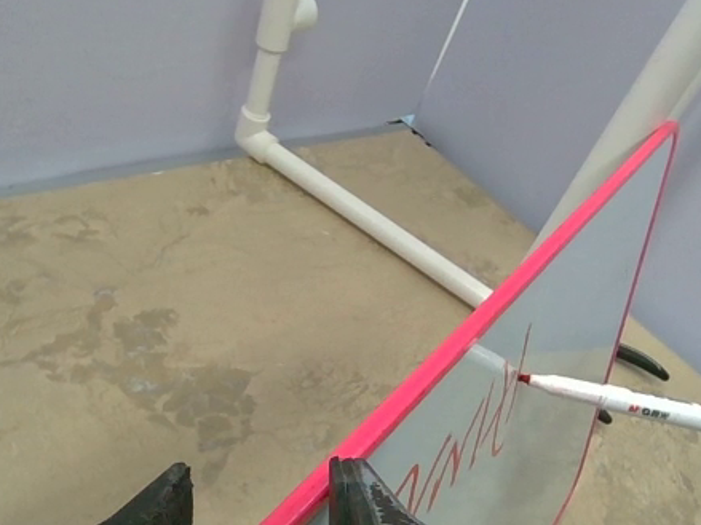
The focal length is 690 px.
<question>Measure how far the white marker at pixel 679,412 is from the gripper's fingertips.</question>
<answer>190 millimeters, roughly.</answer>
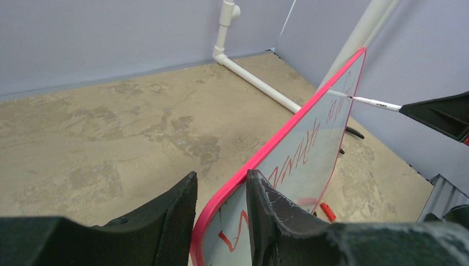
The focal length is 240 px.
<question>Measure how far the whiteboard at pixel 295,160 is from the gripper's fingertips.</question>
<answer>114 millimeters, roughly.</answer>
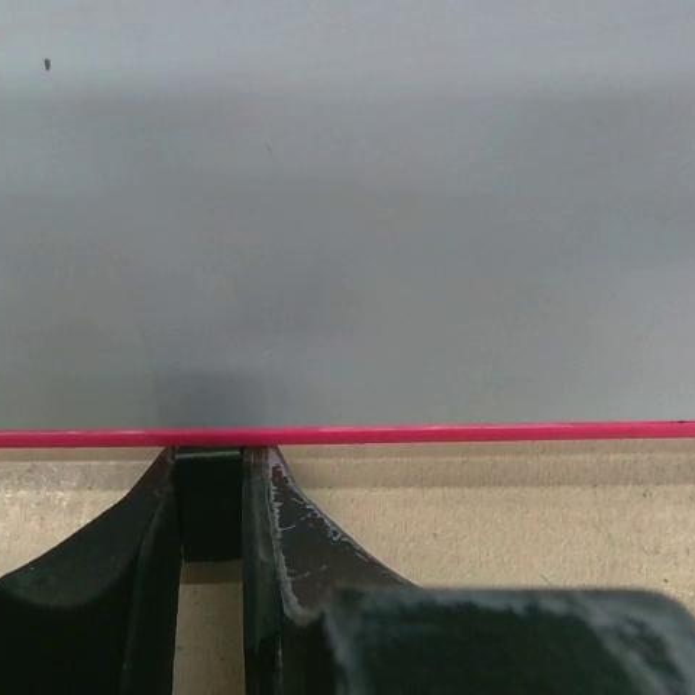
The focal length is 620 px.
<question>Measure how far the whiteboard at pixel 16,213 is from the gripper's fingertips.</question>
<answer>74 millimeters, roughly.</answer>
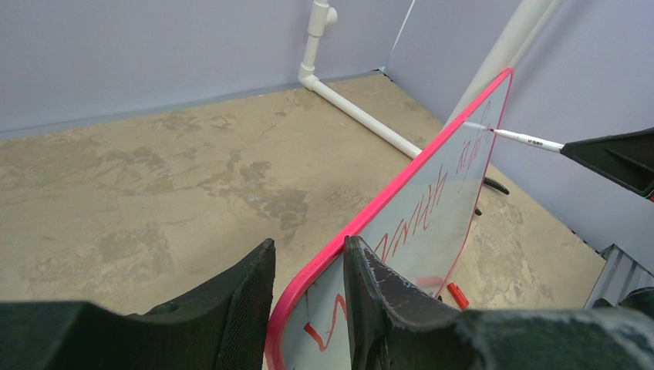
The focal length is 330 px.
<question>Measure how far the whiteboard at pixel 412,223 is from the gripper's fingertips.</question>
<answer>114 millimeters, roughly.</answer>
